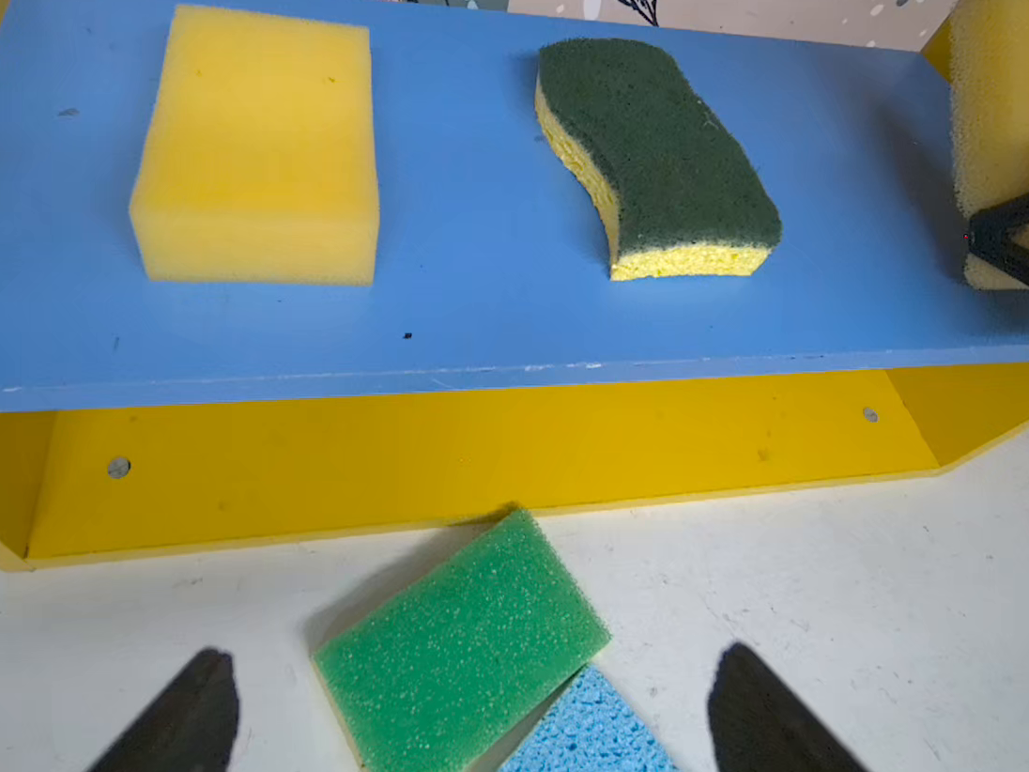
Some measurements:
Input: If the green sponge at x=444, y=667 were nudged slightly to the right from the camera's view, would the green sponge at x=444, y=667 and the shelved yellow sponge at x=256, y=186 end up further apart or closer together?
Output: further apart
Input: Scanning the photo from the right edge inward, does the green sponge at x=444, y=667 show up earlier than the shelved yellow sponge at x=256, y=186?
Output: yes
